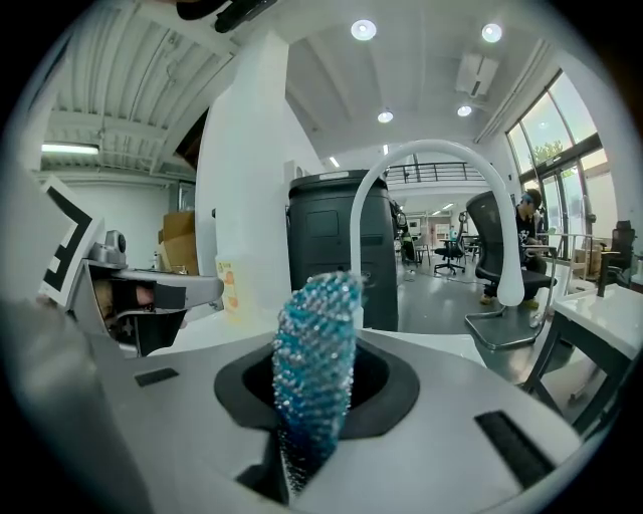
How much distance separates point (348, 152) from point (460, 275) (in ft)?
18.826

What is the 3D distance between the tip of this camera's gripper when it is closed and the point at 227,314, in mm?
424

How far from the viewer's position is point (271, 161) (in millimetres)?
619

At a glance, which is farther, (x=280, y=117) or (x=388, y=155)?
(x=280, y=117)

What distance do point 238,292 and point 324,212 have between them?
1.662ft

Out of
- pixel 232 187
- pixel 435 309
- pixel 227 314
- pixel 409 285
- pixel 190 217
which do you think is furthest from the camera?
pixel 409 285

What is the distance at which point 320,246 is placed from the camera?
71.8 centimetres

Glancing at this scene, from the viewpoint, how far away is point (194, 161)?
77.11 inches

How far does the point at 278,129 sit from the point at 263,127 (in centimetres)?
12.9

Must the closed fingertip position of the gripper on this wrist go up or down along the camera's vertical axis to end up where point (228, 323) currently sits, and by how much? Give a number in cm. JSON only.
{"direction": "down", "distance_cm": 16.1}

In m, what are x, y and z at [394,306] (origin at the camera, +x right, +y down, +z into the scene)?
(0.372, 0.268, 0.711)

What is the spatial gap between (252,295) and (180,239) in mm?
1371

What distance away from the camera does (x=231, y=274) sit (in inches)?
14.57

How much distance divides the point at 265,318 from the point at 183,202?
2246mm

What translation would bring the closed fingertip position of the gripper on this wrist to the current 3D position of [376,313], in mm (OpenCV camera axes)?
(279, 243, 596)

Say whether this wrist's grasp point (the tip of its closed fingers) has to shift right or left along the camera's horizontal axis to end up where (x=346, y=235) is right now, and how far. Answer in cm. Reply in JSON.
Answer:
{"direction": "right", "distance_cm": 12.1}

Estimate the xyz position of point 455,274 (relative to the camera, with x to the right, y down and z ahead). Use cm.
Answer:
(252.2, 38.1, 229.7)

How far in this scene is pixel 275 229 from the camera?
2.160 feet

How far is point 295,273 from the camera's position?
761 millimetres

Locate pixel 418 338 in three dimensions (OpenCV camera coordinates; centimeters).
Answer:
(20.0, 17.5, 25.9)

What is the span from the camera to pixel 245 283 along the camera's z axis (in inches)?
15.23

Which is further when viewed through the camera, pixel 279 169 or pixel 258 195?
pixel 279 169

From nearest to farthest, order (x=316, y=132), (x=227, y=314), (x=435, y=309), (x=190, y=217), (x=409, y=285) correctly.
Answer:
(x=227, y=314) < (x=190, y=217) < (x=435, y=309) < (x=409, y=285) < (x=316, y=132)

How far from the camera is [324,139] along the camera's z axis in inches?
198.99

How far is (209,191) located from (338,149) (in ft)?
19.104

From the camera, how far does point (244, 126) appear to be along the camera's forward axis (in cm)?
47.0

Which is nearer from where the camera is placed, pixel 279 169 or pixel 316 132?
pixel 279 169
